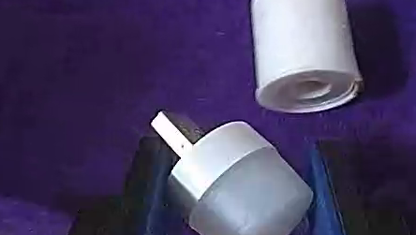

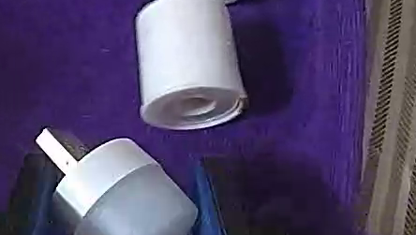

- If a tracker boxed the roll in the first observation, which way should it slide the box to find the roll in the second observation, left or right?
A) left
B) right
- A
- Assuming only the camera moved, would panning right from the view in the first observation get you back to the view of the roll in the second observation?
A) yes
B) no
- A
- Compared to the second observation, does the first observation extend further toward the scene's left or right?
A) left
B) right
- A
